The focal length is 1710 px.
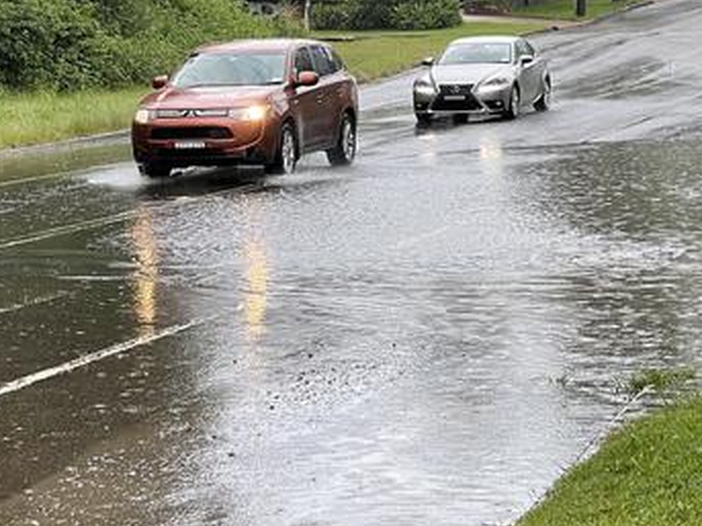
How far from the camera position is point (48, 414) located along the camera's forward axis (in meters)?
9.40

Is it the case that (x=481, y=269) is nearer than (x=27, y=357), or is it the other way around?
(x=27, y=357)

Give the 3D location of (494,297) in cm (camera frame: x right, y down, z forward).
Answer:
(108, 26, 1288)

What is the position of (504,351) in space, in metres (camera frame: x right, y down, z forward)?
(0.98, 0.56, 10.90)

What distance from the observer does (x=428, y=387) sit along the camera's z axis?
32.5 ft

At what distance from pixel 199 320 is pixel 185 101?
10.00 meters

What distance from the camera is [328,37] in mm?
56300

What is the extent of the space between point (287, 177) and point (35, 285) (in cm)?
856

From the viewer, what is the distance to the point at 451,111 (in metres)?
31.4

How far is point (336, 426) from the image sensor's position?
9.05 meters

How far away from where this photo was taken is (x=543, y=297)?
12.8 metres

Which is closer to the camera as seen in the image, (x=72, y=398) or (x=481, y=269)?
(x=72, y=398)

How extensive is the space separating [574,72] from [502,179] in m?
21.0

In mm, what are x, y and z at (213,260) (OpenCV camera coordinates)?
(-1198, -19, 15042)

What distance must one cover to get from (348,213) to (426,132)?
1132 cm

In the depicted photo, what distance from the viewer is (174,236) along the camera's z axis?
1676cm

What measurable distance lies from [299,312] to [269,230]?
464 cm

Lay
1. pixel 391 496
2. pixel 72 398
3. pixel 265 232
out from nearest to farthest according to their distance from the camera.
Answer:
pixel 391 496
pixel 72 398
pixel 265 232

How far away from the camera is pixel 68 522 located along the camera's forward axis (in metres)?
7.43

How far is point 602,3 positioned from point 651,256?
52.8 metres

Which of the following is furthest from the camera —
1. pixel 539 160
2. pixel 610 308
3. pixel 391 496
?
pixel 539 160

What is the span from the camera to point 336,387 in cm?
996

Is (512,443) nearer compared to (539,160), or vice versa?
(512,443)
